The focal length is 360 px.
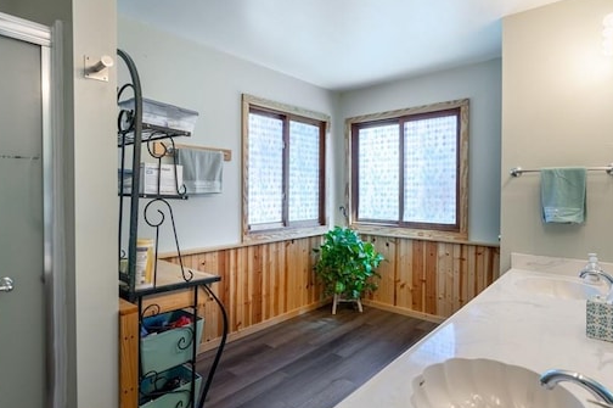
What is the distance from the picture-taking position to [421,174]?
3.83 meters

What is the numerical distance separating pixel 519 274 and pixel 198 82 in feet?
8.66

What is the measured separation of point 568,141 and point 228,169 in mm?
2404

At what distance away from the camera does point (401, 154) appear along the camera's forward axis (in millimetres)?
3932

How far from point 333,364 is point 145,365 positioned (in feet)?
5.62

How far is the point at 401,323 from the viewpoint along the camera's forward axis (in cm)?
368

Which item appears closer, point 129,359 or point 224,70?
point 129,359

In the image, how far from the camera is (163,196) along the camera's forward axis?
157 centimetres

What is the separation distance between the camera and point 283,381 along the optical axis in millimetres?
2524

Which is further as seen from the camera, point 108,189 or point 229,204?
point 229,204

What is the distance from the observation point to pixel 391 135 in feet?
13.2

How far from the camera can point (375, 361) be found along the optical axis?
2893 mm

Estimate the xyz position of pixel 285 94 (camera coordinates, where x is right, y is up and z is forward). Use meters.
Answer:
(-0.23, 1.14, 3.64)

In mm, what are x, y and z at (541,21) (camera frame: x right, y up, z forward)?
(1483, 1164, 2379)

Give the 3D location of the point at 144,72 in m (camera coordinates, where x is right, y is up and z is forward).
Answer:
(-1.18, 0.95, 2.44)

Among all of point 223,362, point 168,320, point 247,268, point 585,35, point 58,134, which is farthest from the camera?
point 247,268

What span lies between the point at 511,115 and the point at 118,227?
98.0 inches

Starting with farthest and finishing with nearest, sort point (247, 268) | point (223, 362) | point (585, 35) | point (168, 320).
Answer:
1. point (247, 268)
2. point (223, 362)
3. point (585, 35)
4. point (168, 320)

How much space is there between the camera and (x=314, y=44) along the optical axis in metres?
2.88

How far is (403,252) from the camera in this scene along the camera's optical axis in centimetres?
390

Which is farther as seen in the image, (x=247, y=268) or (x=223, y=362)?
(x=247, y=268)

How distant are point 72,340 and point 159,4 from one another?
200 cm

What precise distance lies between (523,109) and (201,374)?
2.85m
